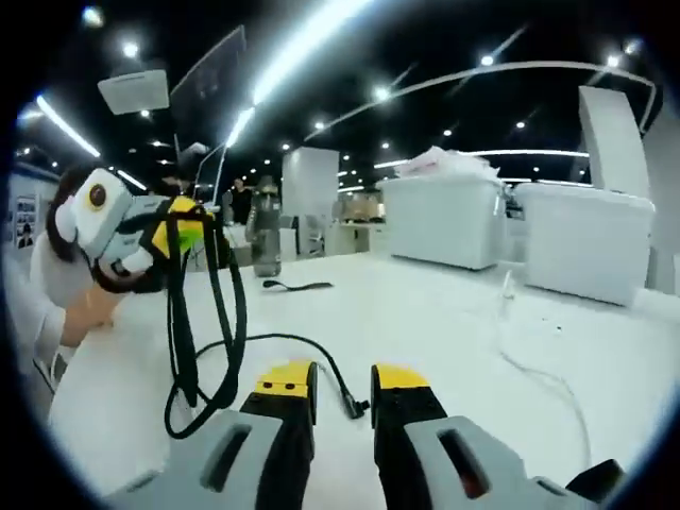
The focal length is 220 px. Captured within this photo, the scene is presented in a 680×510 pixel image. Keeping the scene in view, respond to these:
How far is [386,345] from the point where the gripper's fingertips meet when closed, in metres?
0.125

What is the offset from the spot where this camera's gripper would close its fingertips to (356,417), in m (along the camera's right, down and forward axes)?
(-0.007, 0.063, 0.006)

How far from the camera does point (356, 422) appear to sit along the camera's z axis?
5.13 inches

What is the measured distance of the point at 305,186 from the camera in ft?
15.806

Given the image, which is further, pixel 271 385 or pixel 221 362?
pixel 221 362

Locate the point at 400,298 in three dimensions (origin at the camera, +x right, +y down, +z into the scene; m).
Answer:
(0.091, 0.078, 0.398)

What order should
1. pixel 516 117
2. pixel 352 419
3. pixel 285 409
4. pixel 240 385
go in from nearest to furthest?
pixel 285 409
pixel 352 419
pixel 240 385
pixel 516 117

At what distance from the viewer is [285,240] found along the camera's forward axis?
2.116m

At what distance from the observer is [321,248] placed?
4.510 meters

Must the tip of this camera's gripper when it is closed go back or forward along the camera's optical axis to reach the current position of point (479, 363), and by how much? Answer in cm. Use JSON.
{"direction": "forward", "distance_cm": 5.8}

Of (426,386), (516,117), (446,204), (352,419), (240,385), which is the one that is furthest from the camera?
(516,117)

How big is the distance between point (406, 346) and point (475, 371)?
0.085m

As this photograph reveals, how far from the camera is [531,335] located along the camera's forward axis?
219mm

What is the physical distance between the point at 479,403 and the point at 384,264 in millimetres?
567

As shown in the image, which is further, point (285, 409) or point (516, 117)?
point (516, 117)

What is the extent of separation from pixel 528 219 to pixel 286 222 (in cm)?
366.0

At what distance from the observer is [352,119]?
383.3 centimetres

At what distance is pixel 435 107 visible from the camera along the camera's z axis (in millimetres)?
3089

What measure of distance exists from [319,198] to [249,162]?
2063 millimetres

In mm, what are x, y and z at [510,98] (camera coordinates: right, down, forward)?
(2485, -2435, 2146)

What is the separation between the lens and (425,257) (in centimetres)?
70.7

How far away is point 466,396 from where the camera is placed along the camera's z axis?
0.472 feet

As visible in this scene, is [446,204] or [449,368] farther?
[446,204]

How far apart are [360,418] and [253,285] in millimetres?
392

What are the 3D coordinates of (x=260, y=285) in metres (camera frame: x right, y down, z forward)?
(-0.192, 0.065, 0.456)

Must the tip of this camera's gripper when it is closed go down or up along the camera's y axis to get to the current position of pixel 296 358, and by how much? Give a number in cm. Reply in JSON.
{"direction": "down", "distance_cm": 5.1}

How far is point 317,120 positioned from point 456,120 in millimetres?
2669
